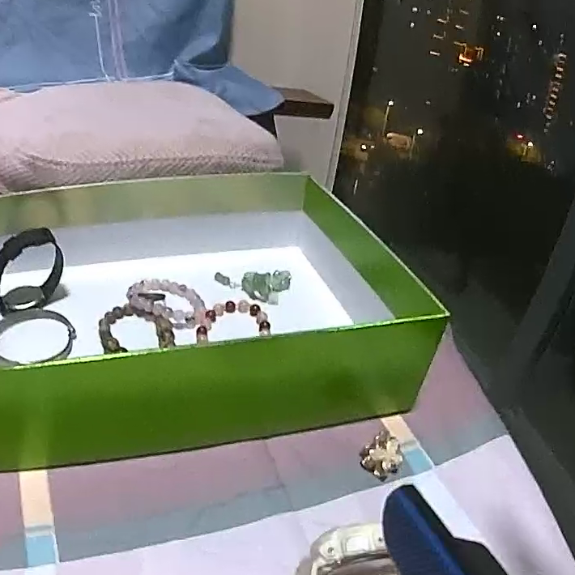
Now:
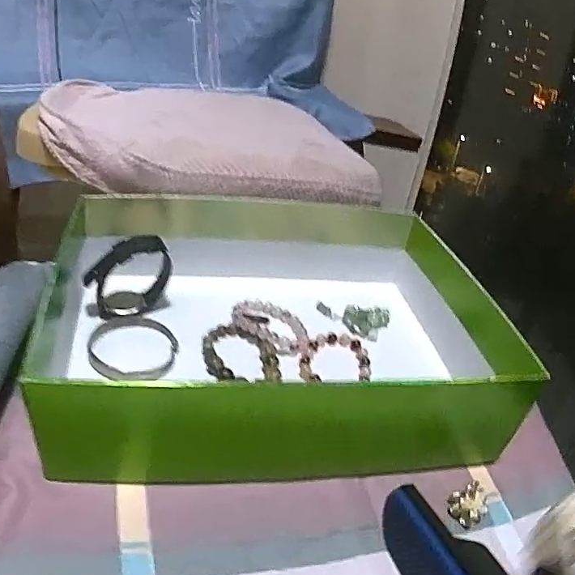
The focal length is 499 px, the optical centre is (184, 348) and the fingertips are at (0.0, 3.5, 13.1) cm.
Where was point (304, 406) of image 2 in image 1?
[203, 374]
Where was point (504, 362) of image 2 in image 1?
[405, 307]
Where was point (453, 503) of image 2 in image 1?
[364, 456]
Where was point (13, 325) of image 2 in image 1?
out of view
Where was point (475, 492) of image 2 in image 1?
[386, 442]
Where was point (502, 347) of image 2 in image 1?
[403, 293]
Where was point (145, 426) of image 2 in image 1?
[42, 411]
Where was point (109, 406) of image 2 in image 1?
[5, 396]
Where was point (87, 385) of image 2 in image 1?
out of view
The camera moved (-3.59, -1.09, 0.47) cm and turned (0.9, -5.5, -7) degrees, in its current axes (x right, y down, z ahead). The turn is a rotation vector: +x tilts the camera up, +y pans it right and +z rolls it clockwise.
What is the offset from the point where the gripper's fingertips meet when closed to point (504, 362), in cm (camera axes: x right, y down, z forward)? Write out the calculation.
In image 1: (405, 307)
Lens distortion: too large to triangulate
Depth by eye ≈ 26.1 cm
Right of the camera ≈ 19.7 cm
Down from the camera ≈ 0.9 cm
Offset = (right, down, depth) − fingertips = (19.7, 0.9, 26.1) − (0.0, 3.5, 13.1) = (19.7, -2.6, 13.0) cm
Between the fingers? no
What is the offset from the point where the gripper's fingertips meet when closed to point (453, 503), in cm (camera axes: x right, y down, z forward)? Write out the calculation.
In image 1: (364, 456)
Lens distortion: too large to triangulate
Depth by eye ≈ 24.6 cm
Right of the camera ≈ 15.4 cm
Down from the camera ≈ 8.9 cm
Offset = (right, down, depth) − fingertips = (15.4, 8.9, 24.6) − (0.0, 3.5, 13.1) = (15.4, 5.4, 11.5) cm
Between the fingers? no
